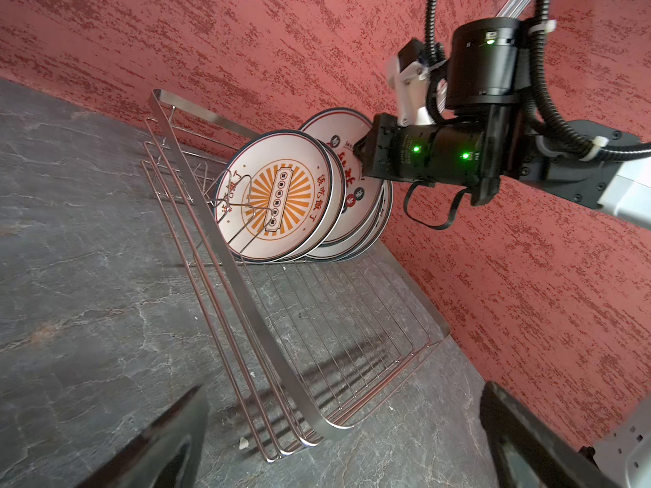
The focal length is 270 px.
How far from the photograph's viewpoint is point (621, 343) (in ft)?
1.75

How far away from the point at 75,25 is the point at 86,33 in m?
0.01

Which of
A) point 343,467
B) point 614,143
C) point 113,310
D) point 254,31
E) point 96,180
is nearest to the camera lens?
point 614,143

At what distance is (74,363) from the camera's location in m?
0.21

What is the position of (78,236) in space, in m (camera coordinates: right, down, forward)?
(-0.237, -0.007, 0.283)

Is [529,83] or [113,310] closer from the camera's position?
[529,83]

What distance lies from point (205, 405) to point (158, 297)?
228mm

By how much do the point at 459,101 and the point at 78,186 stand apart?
1.326 ft

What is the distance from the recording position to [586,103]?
1.970 feet

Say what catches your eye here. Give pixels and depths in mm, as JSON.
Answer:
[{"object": "plates", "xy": [295, 202], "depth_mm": 369}]

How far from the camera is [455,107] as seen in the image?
23.9 centimetres

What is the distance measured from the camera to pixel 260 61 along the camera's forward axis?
511mm

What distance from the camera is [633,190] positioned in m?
0.20

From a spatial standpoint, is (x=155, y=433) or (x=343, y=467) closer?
(x=155, y=433)

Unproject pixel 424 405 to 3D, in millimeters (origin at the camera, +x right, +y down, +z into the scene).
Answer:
(160, 240, 427)

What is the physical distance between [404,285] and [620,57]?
27.05 inches

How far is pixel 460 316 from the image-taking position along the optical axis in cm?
74.5

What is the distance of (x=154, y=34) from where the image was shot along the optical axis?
0.42 metres
